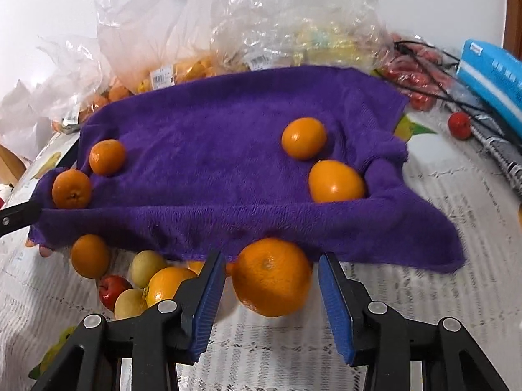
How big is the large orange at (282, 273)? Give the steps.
True size ≈ 4.0 cm
Opposite edges: (236, 295), (309, 261)
Size in the image = sqrt((309 - 236)^2 + (295 - 261)^2) = 81 px
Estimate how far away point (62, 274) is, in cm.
16.3
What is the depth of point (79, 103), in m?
0.33
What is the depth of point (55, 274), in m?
0.16
